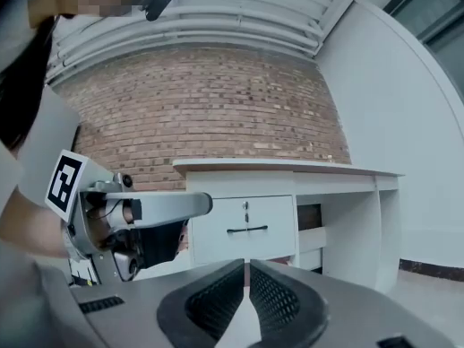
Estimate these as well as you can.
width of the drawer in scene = 171mm
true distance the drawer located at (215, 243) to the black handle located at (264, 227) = 145mm
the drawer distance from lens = 354mm
